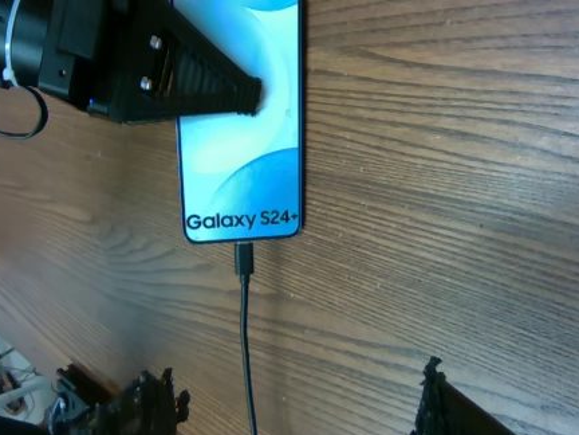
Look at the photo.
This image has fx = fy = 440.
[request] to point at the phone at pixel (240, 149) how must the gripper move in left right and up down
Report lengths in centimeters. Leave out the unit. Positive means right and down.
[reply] (-4.1, -0.6)
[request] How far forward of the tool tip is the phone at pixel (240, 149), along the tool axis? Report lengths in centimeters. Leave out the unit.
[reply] 21.2
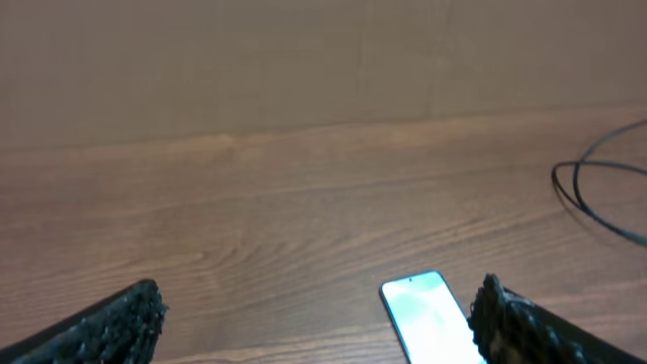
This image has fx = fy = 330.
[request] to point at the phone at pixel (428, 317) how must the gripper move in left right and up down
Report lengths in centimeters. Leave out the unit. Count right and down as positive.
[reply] (11.0, 20.6)
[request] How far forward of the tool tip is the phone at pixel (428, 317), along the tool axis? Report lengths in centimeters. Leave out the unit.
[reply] 17.5
